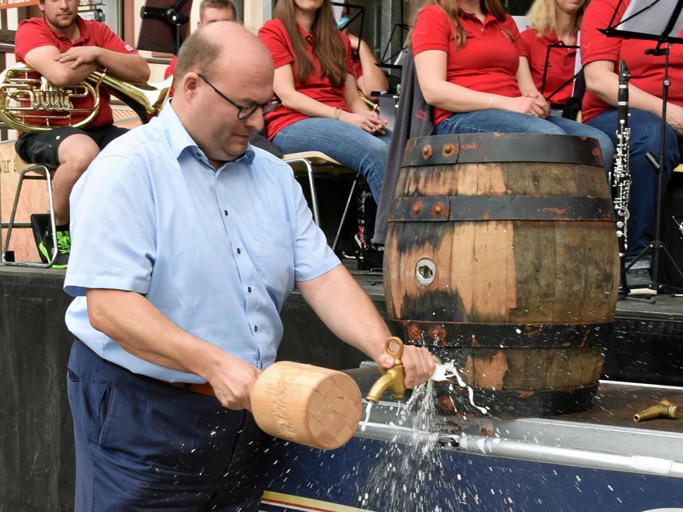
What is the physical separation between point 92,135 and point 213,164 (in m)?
2.99

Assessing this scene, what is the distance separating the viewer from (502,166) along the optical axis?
2298mm

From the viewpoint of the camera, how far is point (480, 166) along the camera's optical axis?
2.31 metres

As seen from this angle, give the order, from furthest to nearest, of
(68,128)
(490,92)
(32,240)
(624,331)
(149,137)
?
(32,240) > (68,128) > (490,92) > (624,331) > (149,137)

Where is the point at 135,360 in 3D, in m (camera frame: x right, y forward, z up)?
(-0.49, 2.23, -0.25)

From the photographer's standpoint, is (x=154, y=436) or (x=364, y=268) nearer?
(x=154, y=436)

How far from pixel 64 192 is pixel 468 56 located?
2.16 m

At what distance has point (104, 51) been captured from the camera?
492cm

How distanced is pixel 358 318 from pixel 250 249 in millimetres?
318

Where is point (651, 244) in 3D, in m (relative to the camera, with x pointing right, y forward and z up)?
(1.22, 3.66, 0.05)

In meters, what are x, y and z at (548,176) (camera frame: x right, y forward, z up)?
(0.51, 2.30, 0.20)

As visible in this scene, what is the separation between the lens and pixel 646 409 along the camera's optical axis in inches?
86.8

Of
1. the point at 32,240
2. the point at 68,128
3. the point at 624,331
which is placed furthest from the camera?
the point at 32,240

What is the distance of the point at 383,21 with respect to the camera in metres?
7.93

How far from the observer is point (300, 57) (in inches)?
182

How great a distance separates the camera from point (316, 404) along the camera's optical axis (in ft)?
5.62

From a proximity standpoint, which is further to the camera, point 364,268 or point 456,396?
point 364,268

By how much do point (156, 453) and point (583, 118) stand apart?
2.73m

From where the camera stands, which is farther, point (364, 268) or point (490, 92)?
point (364, 268)

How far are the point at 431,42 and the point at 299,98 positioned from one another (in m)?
1.09

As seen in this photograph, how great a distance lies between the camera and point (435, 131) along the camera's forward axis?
367 centimetres

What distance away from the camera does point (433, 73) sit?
3540 mm

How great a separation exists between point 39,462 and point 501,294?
9.87 ft
